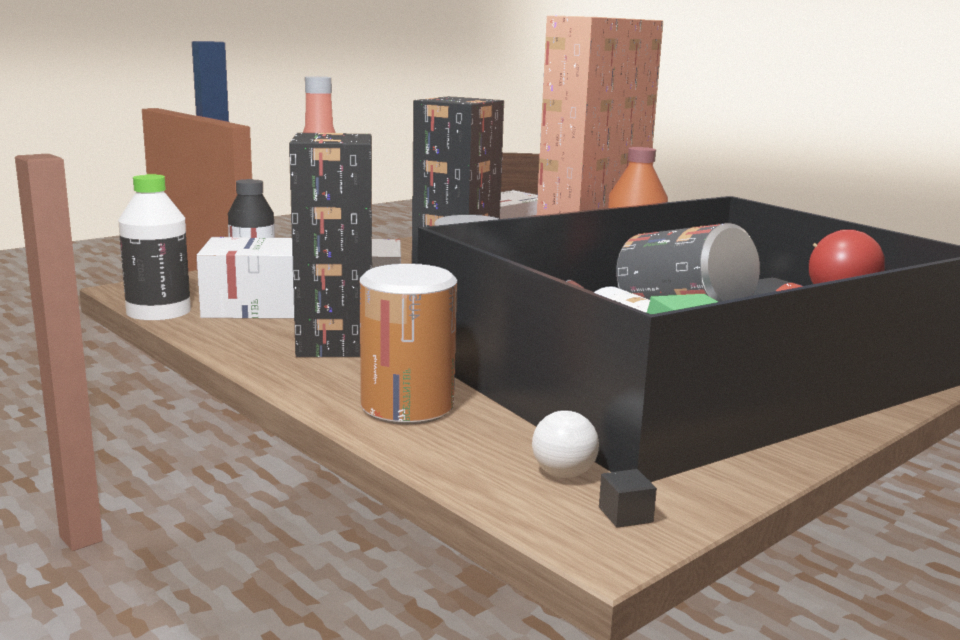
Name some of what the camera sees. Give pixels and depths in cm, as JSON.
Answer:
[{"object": "box", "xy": [329, 239], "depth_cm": 82.0}]

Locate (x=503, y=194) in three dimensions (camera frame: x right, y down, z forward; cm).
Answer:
(3.1, -16.6, 123.9)

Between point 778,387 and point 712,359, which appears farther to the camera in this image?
point 778,387

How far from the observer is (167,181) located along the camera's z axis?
153.13 inches

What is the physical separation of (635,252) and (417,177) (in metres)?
0.270

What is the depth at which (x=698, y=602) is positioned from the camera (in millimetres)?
2022

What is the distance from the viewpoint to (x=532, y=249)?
90.5 centimetres

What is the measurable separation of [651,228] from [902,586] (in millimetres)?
1527

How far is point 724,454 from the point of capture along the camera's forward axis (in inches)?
26.57

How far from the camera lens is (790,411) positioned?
70.5cm

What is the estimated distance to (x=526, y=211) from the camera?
3.929ft

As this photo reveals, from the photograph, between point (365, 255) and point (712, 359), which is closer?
point (712, 359)

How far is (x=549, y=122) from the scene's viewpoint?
1.036 meters

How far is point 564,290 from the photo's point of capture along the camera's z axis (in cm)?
66.7

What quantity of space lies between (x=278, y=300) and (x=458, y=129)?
253mm

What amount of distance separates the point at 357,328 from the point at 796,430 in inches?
15.12

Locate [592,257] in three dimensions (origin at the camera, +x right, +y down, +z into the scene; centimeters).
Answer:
(11.4, -6.3, 95.0)

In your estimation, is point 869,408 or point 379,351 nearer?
point 379,351
